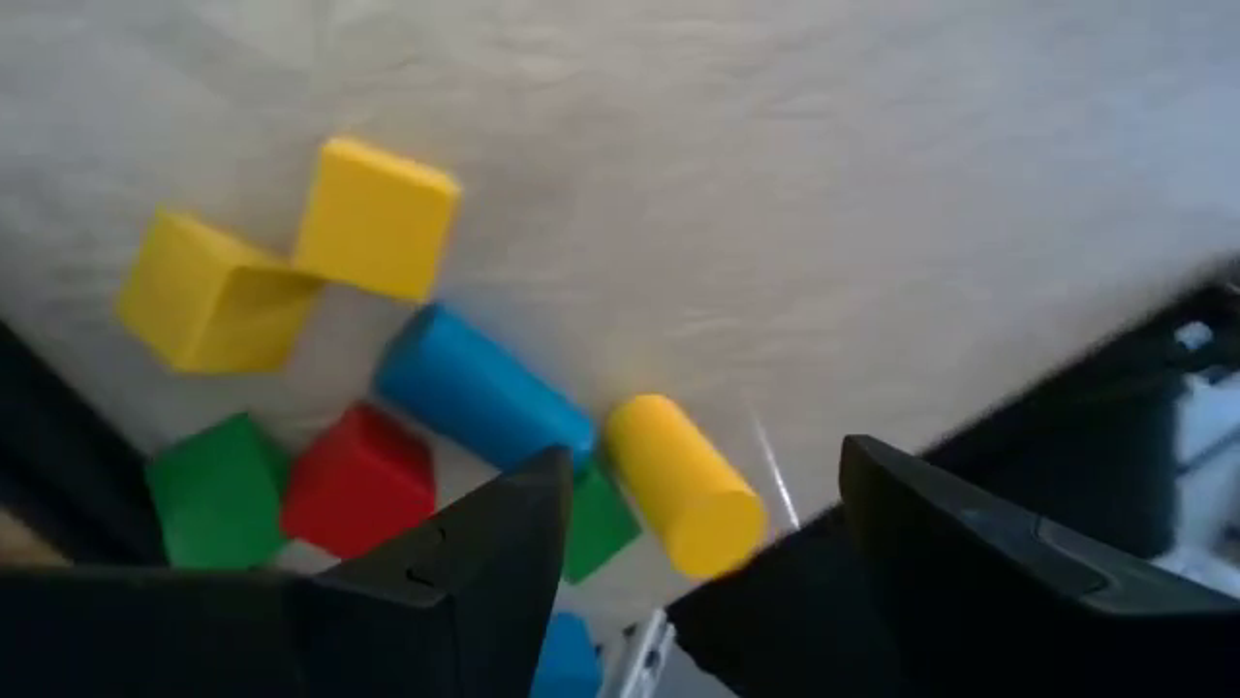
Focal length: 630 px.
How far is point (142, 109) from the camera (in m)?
0.144
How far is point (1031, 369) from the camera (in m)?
0.277
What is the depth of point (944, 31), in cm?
19.9
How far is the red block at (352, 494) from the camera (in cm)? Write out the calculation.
Real size ≈ 4.1 cm
Edge pixels: (302, 540), (417, 437)
Size in the image = √((417 − 302)² + (540 − 437)²) = 154 px
Distance = focal length × real size / size in the image = 630 × 4.1 / 154 = 16.8 cm
